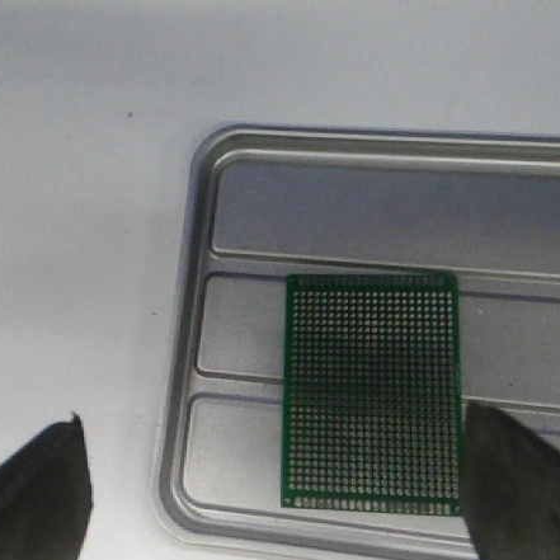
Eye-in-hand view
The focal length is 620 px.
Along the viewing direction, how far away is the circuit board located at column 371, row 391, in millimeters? 217
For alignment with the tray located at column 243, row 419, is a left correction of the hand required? Yes
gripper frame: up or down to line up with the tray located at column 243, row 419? down
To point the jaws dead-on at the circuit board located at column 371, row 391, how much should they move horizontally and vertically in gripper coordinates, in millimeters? right by 34 and down by 38
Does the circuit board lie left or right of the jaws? right
